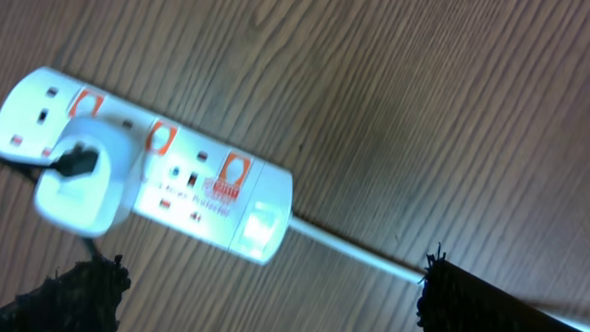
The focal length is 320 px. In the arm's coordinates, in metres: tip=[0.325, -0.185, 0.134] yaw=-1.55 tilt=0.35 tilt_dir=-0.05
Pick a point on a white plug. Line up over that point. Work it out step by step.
White plug: pixel (85, 202)
Spot straight below the gripper: (272, 197)
Gap right in the image ≈ -0.108 m
Gap up in the image ≈ 0.003 m
Image right, in the arm's axes = (cos(yaw), sin(yaw)) = (cos(-1.55), sin(-1.55)) = (0.021, -1.000)
Image up, in the arm's axes = (-sin(yaw), cos(yaw)) = (1.000, 0.021)
Move = gap right × image right + gap up × image up = -0.108 × (0.021, -1.000) + 0.003 × (1.000, 0.021) = (0.001, 0.108) m
Goal = tip + move = (0.325, -0.185) + (0.001, 0.108) = (0.326, -0.077) m
Distance to move = √(0.001² + 0.108²) = 0.108 m
Lined up to begin with (within 0.02 m)? 0.108 ≥ 0.02, so no
